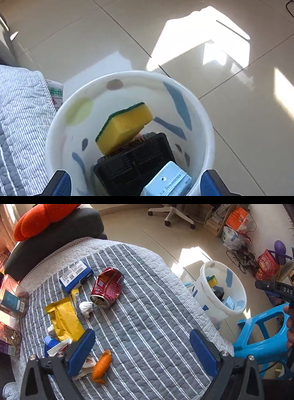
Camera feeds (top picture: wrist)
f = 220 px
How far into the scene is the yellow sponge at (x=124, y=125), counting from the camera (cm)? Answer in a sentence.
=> The distance from the camera to the yellow sponge at (x=124, y=125) is 27.4 cm.
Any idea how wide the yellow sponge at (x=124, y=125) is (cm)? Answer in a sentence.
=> A gripper closing on the yellow sponge at (x=124, y=125) needs an opening of about 4.5 cm.
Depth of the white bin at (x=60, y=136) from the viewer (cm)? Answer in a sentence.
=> Seen from the camera, the white bin at (x=60, y=136) lies at a depth of 25.5 cm.
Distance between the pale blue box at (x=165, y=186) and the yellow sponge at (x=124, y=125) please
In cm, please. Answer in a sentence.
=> The distance of the pale blue box at (x=165, y=186) from the yellow sponge at (x=124, y=125) is about 9.1 cm.
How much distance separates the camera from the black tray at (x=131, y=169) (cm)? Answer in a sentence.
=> In this image, the depth of the black tray at (x=131, y=169) is roughly 28.3 cm.
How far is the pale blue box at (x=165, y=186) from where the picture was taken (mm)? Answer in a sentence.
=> The distance between the lens and the pale blue box at (x=165, y=186) is 254 mm.
